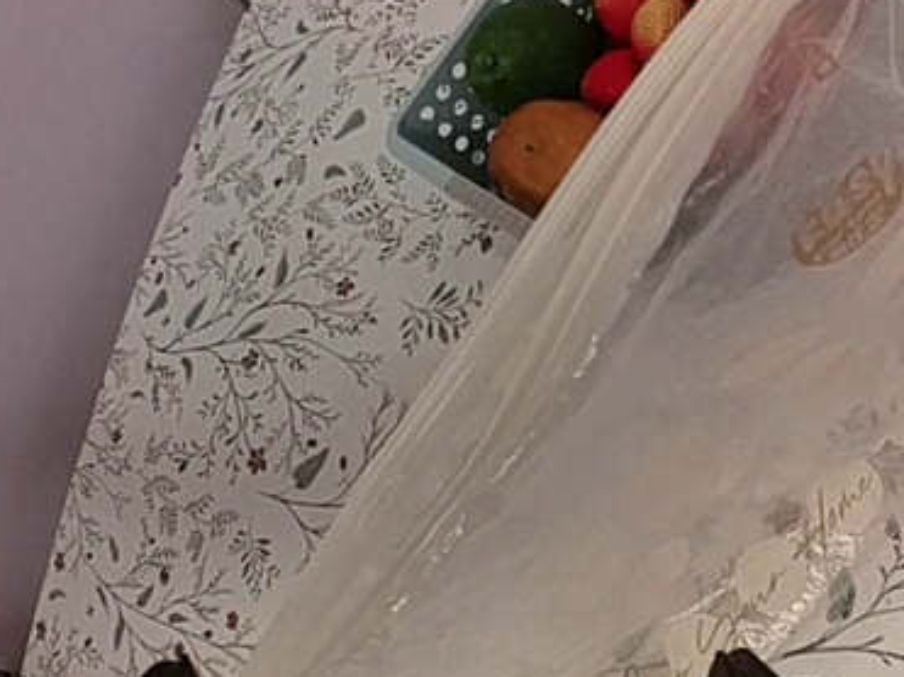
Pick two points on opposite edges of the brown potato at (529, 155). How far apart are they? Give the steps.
Physical size ≈ 5.2 cm
Edge pixels: (503, 194), (566, 102)
Size in the image = √((566 − 503)² + (194 − 102)²) = 112 px
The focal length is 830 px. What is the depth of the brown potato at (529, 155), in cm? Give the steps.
Distance from the camera = focal length × physical size ÷ size in the image = 830 × 5.2 ÷ 112 = 38.5 cm
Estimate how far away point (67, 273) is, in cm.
70.7
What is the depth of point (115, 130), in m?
0.743
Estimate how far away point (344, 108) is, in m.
0.614
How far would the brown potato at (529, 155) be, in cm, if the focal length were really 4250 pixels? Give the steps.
Distance from the camera = focal length × physical size ÷ size in the image = 4250 × 5.2 ÷ 112 = 197.3 cm
